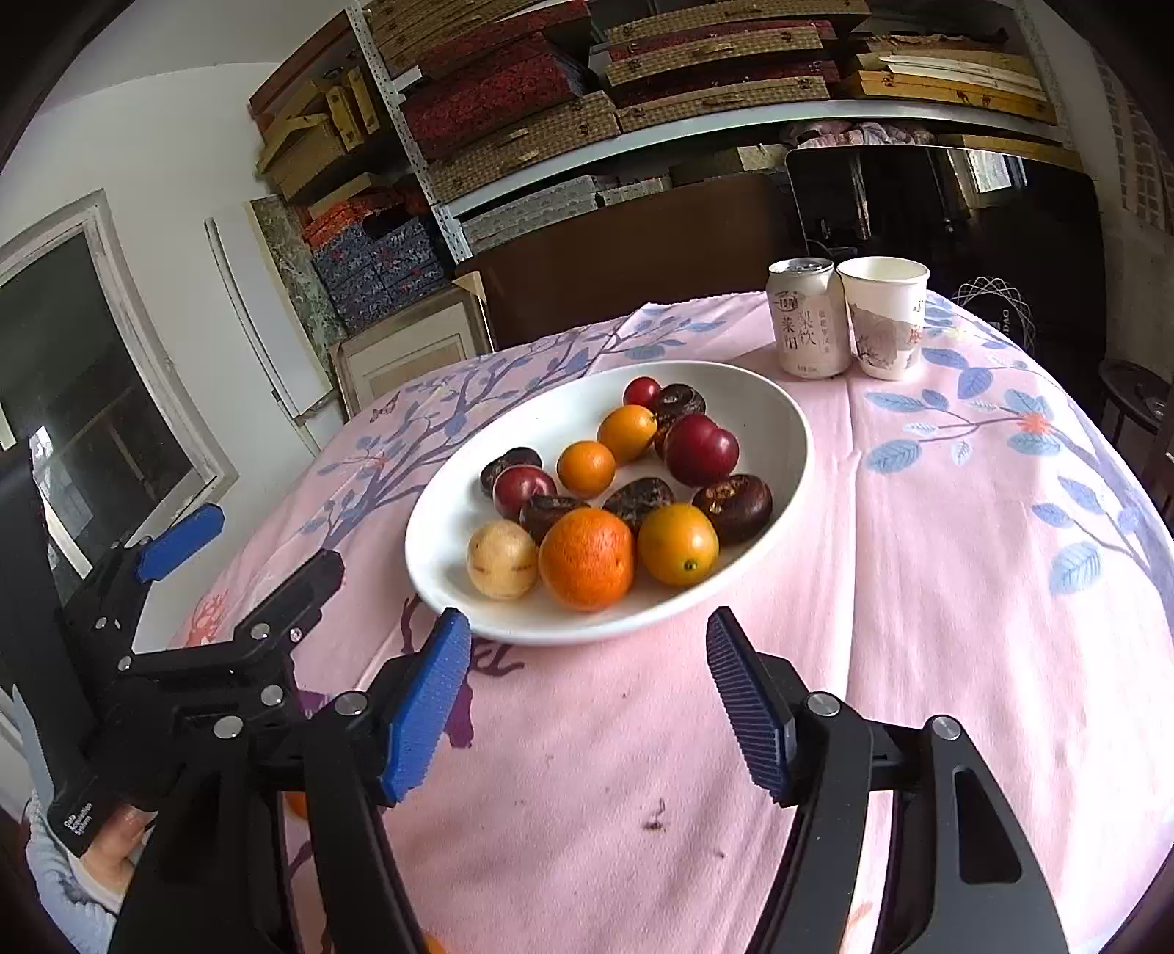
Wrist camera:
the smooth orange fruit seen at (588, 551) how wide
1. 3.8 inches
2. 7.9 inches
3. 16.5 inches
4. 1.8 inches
4.
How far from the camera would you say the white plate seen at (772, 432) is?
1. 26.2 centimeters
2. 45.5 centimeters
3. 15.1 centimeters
1.
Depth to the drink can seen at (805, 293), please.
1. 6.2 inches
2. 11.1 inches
2.
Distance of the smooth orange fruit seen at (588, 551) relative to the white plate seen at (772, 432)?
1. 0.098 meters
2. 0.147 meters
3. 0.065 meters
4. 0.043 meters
2.
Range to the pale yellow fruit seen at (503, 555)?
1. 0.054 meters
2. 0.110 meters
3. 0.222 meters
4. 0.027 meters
3.
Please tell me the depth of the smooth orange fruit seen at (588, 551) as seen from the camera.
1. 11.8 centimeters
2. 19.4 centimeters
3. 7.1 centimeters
2.
